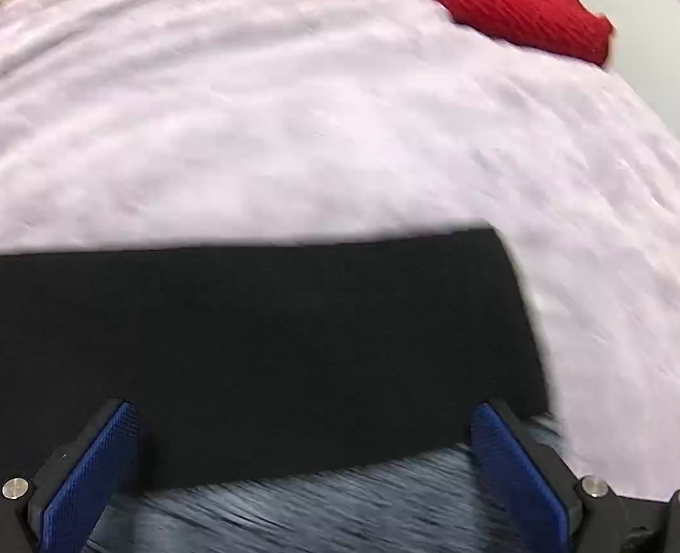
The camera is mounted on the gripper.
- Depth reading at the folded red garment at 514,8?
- Roughly 32.1 cm
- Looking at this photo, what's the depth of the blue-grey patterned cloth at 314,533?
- Roughly 10.7 cm
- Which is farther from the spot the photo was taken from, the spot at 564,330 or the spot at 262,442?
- The spot at 564,330
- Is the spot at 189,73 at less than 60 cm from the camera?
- Yes
